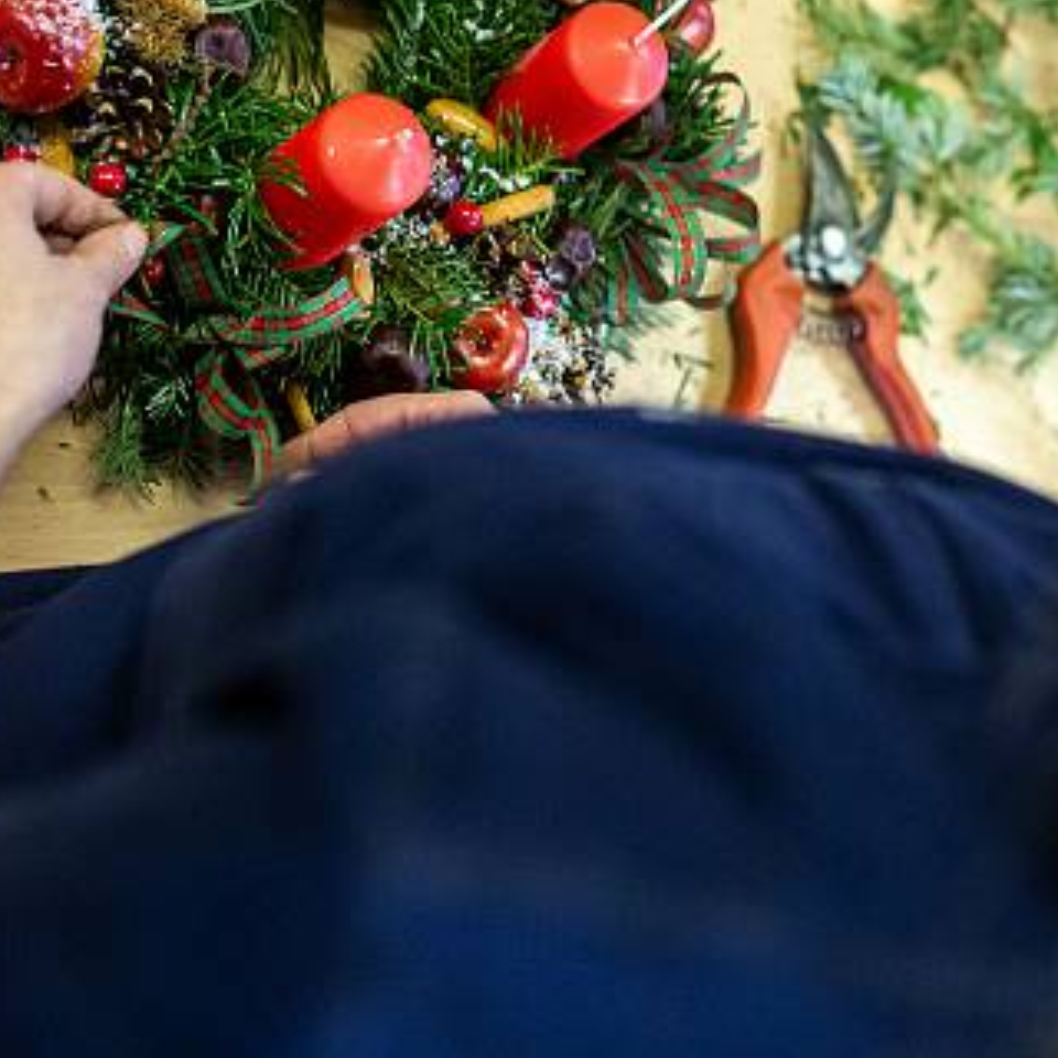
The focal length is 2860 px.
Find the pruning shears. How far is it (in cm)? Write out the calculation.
Location: (838, 289)
Edges: (805, 107), (900, 444)
Span in pixels = √((900 - 805)² + (444 - 107)²) = 350 px
Physical span ≈ 14.0 cm
Distance from the camera = focal length × physical span / span in pixels = 2860 × 14.0 / 350 = 114.4 cm
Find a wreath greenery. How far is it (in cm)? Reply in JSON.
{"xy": [289, 1], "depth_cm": 101.1}
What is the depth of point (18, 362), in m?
0.865
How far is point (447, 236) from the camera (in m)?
1.002
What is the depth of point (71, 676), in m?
0.791
